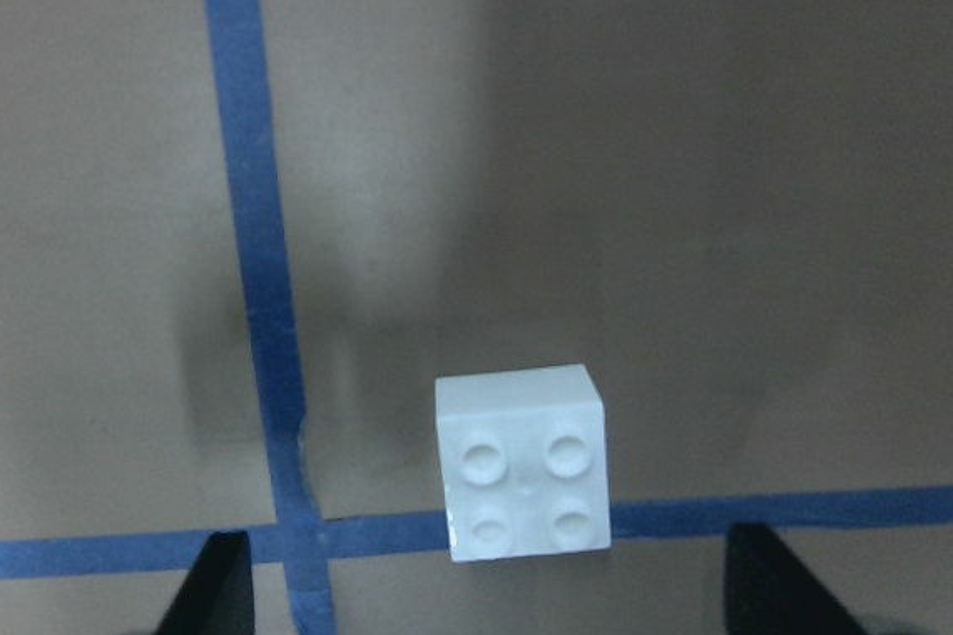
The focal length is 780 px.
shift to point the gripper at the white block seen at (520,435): right by 0 inches / up by 1 inch
